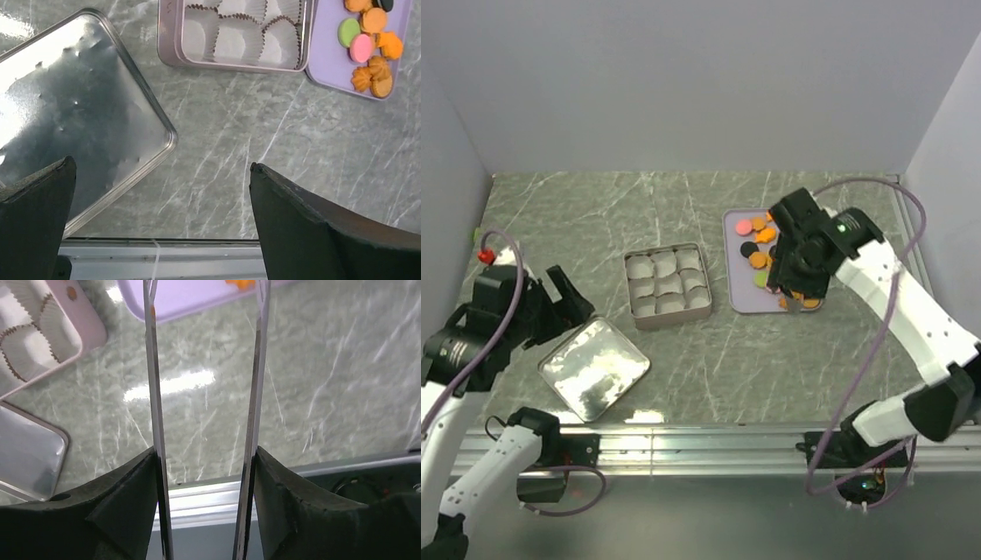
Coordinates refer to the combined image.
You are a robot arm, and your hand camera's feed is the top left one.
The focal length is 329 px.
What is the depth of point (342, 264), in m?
0.068
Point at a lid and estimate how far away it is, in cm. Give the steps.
Location: (51, 118)
Opposite edges: (9, 51), (105, 208)
Span in pixels = sqrt((105 - 9)**2 + (208 - 51)**2) = 184 px
Physical span ~ 19.2 cm
Depth = focal length * physical span / span in pixels = 329 * 19.2 / 184 = 34.3 cm
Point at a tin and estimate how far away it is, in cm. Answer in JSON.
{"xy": [169, 1], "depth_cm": 35.0}
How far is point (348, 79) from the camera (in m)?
0.525
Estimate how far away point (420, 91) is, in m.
0.629
